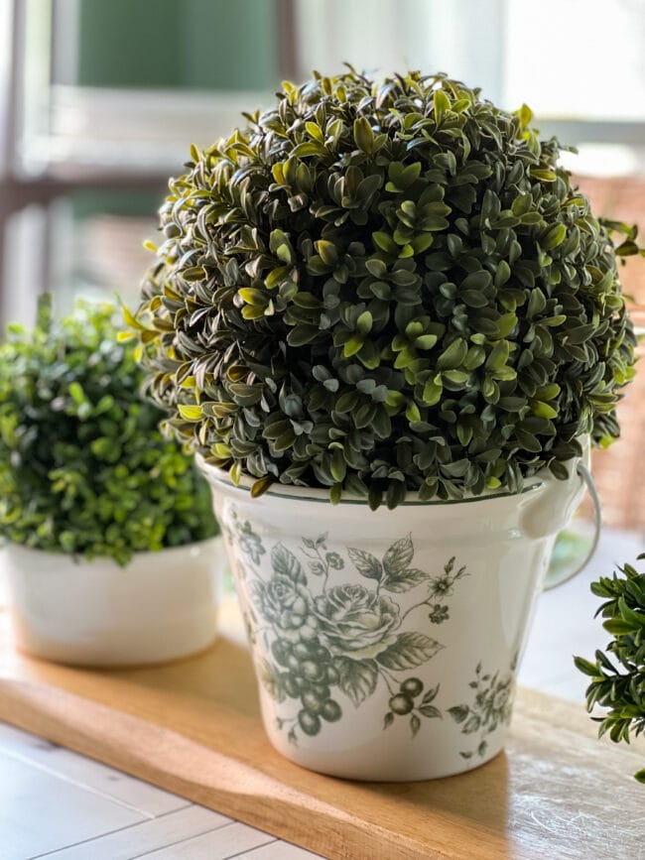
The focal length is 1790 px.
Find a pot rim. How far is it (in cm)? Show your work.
Location: (407, 501)
Edges: (210, 480), (574, 474)
Apparent span = √((574 - 210)² + (480 - 474)²) = 364 px
Real span ≈ 14.5 cm
Distance = focal length · real span / apparent span = 1790 · 14.5 / 364 = 71.3 cm
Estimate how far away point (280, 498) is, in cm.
71.6
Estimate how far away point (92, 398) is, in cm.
86.4
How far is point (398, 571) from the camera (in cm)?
71.7
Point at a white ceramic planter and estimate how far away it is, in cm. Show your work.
Location: (390, 620)
Edges: (253, 650), (539, 590)
Apparent span = √((539 - 253)² + (650 - 590)²) = 292 px
Real span ≈ 12.0 cm
Distance = focal length · real span / apparent span = 1790 · 12.0 / 292 = 73.6 cm
